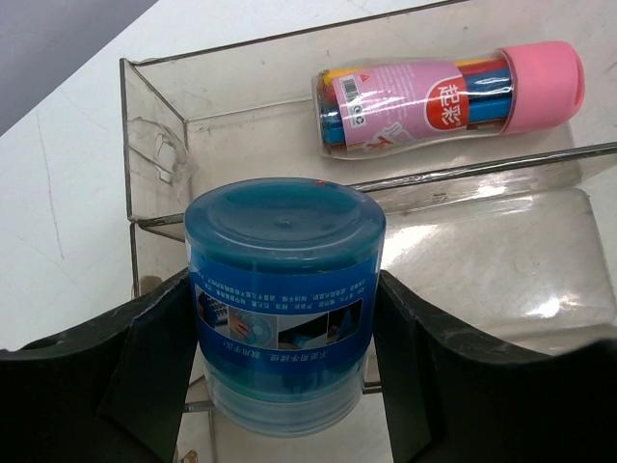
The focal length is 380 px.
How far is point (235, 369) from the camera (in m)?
0.112
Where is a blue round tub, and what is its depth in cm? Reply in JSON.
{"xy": [284, 290], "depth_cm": 9.8}
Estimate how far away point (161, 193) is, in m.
0.214
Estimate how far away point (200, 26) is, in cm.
24.7
